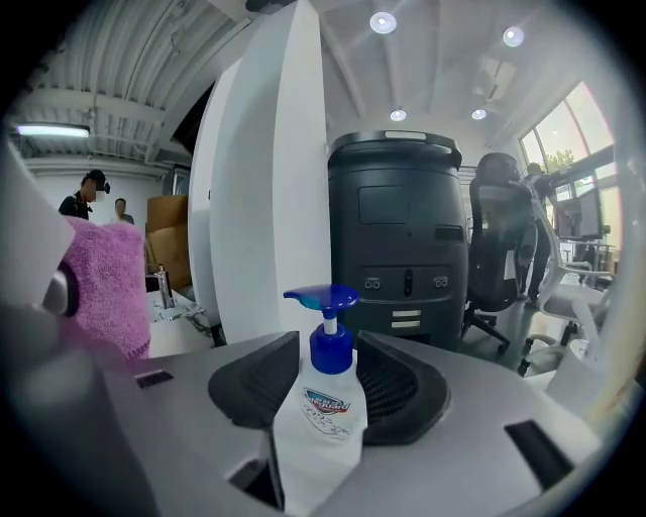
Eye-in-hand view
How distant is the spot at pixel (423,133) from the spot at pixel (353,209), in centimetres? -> 33.3
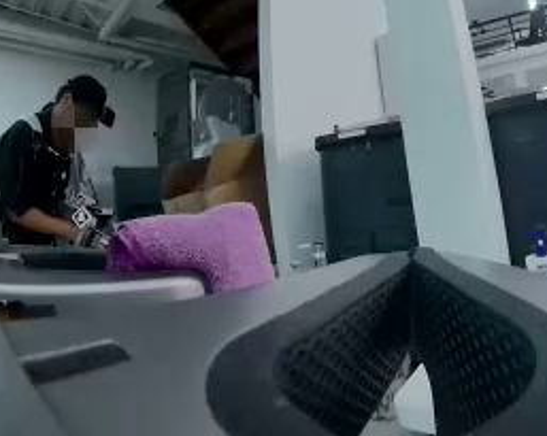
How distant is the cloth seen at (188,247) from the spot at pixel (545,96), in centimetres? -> 108.4
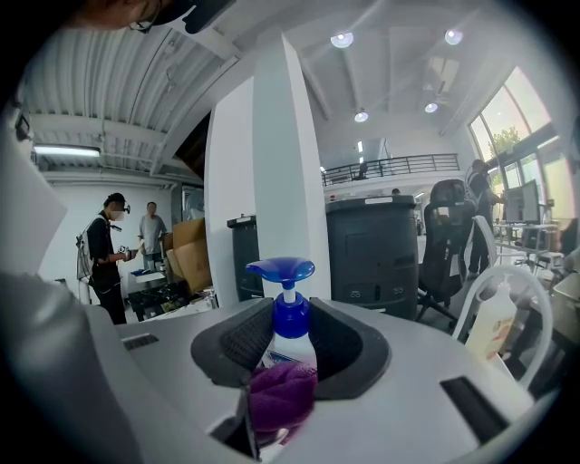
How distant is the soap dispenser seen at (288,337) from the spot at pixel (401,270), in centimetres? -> 74.6
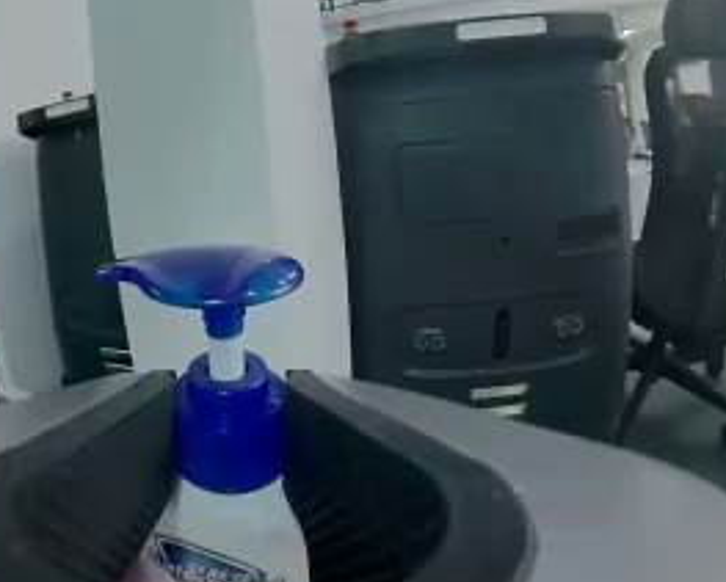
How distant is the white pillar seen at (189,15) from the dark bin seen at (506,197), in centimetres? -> 51.7
